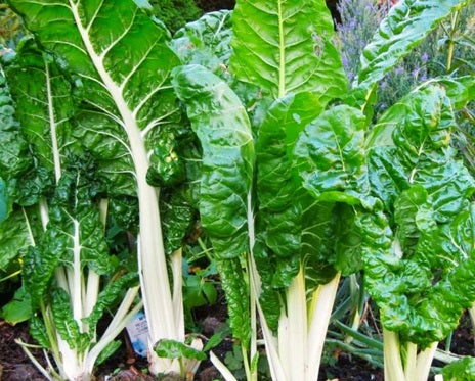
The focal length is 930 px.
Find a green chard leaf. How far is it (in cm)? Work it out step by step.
Location: (221, 178)
Opposite edges: (203, 67), (246, 341)
Apparent size = √((246 − 203)² + (341 − 67)²) = 277 px
Actual size ≈ 34.0 cm
Depth = focal length × actual size ÷ apparent size = 930 × 34.0 ÷ 277 = 114.2 cm
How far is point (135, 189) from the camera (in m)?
1.357
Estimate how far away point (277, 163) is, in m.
1.103
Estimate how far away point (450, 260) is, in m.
1.094
